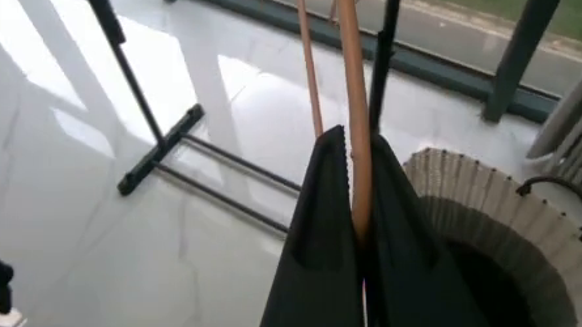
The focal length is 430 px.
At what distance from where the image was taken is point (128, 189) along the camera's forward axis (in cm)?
139.8

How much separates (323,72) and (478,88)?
1.945 ft

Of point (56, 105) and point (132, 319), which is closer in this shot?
point (132, 319)

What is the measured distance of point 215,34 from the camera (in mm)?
1841

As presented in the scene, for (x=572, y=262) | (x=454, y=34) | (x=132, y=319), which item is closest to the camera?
(x=572, y=262)

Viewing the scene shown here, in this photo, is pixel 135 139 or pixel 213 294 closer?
pixel 213 294

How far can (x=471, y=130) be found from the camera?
1516mm

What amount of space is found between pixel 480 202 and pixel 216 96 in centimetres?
106.9

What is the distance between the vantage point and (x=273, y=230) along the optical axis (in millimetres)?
1317

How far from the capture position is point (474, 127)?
1519mm

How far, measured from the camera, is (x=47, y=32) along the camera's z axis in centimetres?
187.6

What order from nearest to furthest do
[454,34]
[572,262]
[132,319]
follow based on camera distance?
[572,262], [132,319], [454,34]

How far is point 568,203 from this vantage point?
1343 mm

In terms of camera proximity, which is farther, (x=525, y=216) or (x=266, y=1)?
(x=266, y=1)

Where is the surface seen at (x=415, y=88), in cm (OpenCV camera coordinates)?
(49.4, -29.8, 162.8)

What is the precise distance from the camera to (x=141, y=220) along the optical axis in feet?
4.451

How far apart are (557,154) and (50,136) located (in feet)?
5.732

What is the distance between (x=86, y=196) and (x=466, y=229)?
3.821ft

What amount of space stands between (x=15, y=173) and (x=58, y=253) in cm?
39.7

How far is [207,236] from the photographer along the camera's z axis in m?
1.318

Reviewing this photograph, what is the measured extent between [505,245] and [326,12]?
3.897 ft

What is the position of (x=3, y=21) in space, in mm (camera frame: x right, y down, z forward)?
(-1299, -644, 1931)

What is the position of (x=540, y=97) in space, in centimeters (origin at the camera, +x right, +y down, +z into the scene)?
(90.5, -23.9, 145.5)
